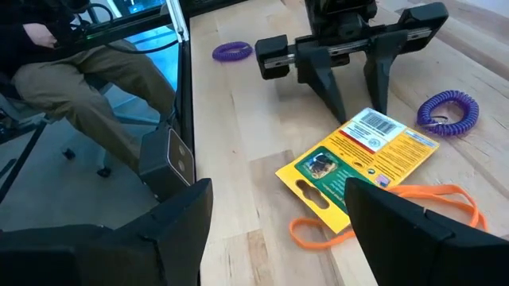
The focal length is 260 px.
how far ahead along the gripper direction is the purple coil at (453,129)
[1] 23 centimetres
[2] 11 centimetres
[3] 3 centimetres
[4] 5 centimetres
2
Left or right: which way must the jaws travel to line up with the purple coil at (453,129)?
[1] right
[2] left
1
